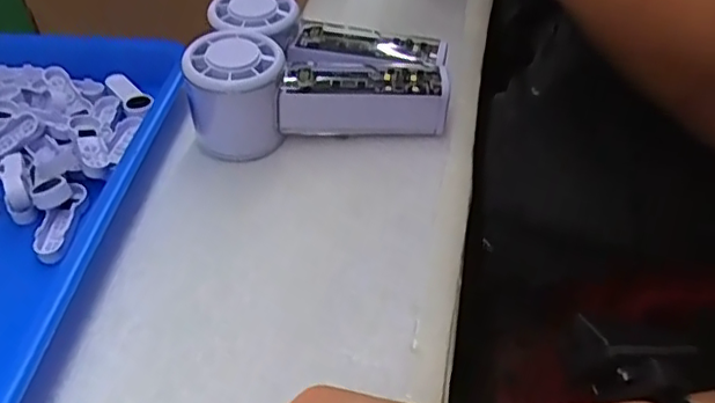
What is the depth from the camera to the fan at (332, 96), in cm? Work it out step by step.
Edge pixels: (189, 104), (446, 69)
Physical size across the line of sight ≈ 15.8 cm
Size in the image = sqrt((446 - 189)^2 + (104 - 69)^2) = 259 px
Focal length ≈ 660 px
Distance = focal length * physical size / size in the image = 660 * 15.8 / 259 = 40.3 cm
